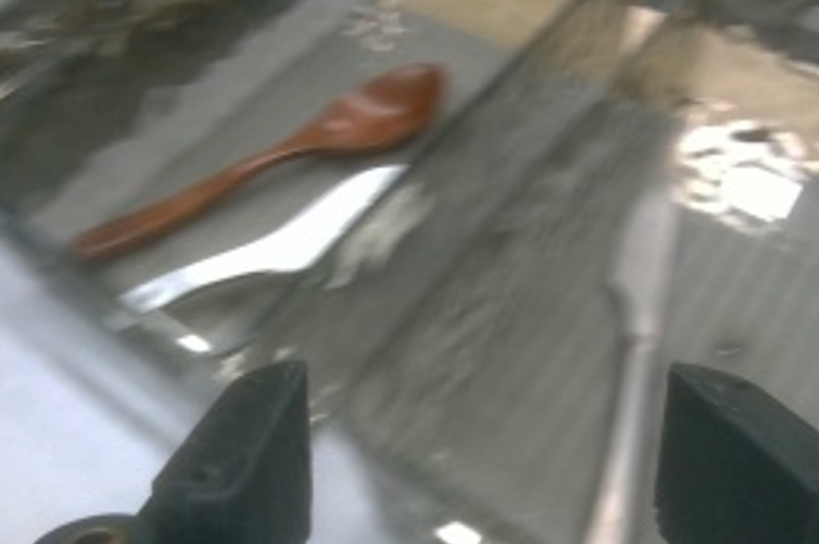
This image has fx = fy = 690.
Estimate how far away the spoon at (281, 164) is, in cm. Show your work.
True size ≈ 17.1 cm
Endpoints: (93, 258), (444, 83)
Size in the image = √((444 - 93)² + (258 - 83)²) = 392 px
Depth = focal length × true size / size in the image = 690 × 17.1 / 392 = 30.1 cm
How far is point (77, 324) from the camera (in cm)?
28.2
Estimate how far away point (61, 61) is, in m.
0.33
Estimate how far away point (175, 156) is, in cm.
32.5
